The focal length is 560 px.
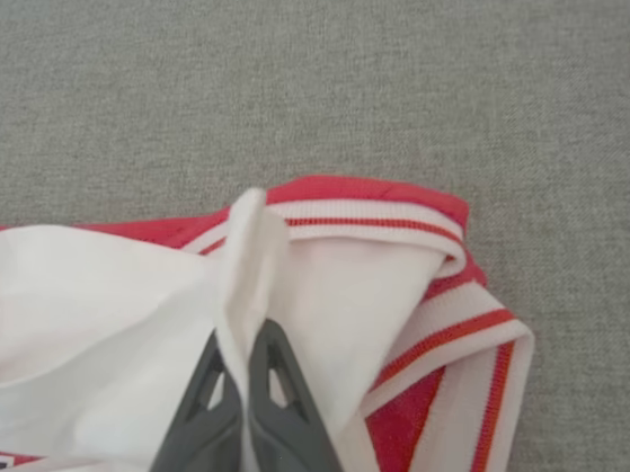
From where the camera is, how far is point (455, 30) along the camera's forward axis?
0.205 m

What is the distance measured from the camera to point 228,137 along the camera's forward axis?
197 millimetres

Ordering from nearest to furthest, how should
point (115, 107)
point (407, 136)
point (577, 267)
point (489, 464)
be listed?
point (489, 464)
point (577, 267)
point (407, 136)
point (115, 107)

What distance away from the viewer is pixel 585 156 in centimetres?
17.3

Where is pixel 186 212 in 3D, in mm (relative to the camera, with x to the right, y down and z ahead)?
(-43, -8, 184)

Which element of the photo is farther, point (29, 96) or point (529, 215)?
point (29, 96)

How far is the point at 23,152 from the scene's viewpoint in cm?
21.0

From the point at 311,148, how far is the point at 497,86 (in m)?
0.062

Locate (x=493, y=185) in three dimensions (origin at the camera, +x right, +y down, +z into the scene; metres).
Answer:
(0.052, -0.014, 0.173)

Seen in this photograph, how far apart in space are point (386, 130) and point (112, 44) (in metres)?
0.122

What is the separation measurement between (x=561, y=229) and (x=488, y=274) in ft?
0.081

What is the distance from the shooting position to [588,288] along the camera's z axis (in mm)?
154

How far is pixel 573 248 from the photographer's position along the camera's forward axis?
0.524 ft

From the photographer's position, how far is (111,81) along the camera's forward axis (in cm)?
22.2

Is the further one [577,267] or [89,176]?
[89,176]

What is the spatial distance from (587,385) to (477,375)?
0.027 metres

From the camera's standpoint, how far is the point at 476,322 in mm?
140

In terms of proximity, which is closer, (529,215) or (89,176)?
(529,215)

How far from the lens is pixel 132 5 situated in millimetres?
243

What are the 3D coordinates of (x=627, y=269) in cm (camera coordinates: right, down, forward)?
(8.3, 0.9, 15.5)

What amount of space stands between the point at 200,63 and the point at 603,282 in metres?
0.156

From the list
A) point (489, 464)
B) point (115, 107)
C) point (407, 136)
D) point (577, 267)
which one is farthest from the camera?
point (115, 107)

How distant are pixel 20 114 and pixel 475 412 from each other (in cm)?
20.2
